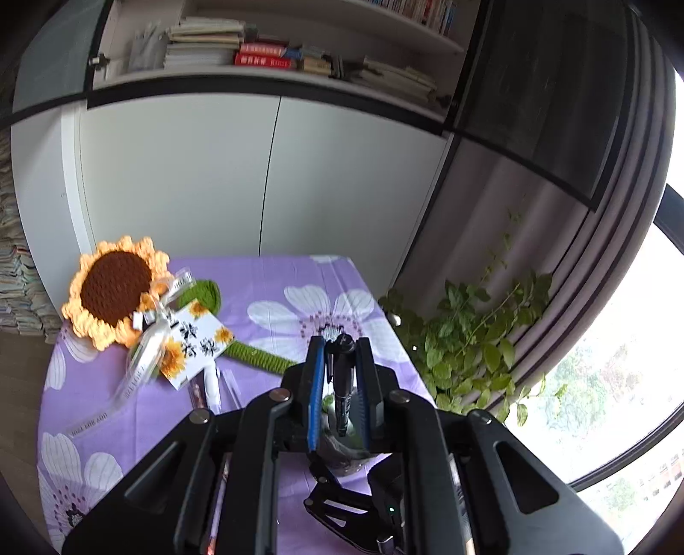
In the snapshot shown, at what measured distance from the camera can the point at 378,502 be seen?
0.11m

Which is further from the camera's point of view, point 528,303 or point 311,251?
point 311,251

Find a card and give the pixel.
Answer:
(193, 346)

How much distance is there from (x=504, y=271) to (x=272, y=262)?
1.934 ft

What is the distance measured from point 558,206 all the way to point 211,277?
813 millimetres

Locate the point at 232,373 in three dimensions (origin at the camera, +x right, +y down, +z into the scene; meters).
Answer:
(-0.145, 0.123, 0.305)

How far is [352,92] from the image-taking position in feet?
1.78

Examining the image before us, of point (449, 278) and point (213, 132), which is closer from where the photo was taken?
point (213, 132)

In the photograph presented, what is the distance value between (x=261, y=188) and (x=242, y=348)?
0.45m

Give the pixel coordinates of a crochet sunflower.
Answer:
(116, 290)

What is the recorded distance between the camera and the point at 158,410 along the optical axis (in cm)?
22.9

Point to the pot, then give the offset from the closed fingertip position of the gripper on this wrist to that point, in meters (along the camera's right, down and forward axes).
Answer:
(342, 453), offset (0.000, 0.106, 0.048)

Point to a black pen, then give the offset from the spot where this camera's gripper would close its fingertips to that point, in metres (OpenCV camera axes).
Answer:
(344, 384), offset (0.001, 0.015, -0.015)

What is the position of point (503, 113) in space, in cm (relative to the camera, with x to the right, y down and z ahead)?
(43.9, -45.5, 51.2)

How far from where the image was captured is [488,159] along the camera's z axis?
65.3 cm

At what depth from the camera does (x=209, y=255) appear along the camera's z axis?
2.232 feet

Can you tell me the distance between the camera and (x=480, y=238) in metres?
0.72

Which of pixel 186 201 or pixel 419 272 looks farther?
pixel 419 272

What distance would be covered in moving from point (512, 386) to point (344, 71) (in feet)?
3.49

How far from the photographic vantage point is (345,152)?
2.085 ft

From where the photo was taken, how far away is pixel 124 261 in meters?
0.29

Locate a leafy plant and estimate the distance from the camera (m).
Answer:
(470, 333), 0.569 m
